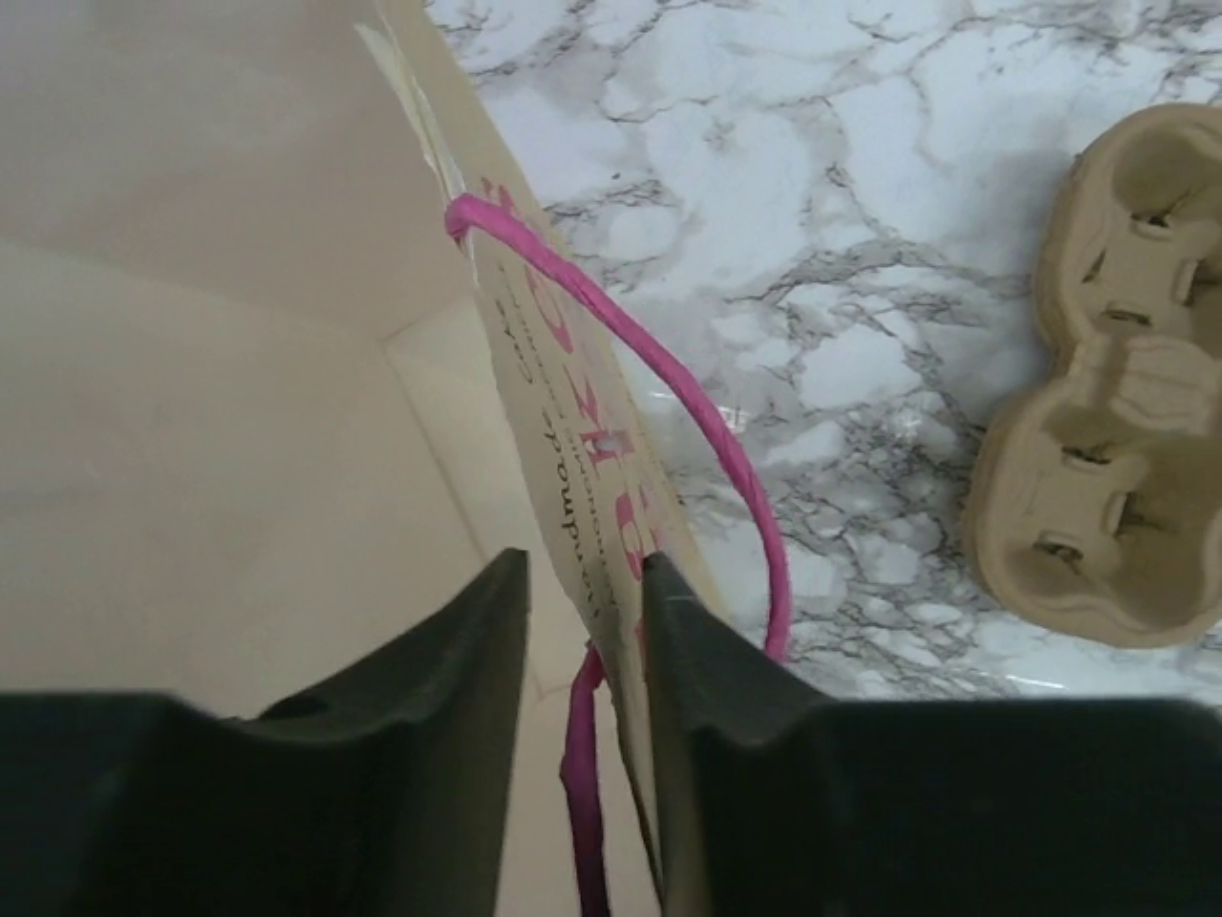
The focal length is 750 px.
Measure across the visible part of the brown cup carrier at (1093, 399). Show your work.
Real span ≈ 19.9 cm
Endpoints: (1093, 146), (1093, 639)
Apparent span = 639 − 146 = 493 px
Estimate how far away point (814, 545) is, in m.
0.376
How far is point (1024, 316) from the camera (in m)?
0.360
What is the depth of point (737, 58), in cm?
36.7
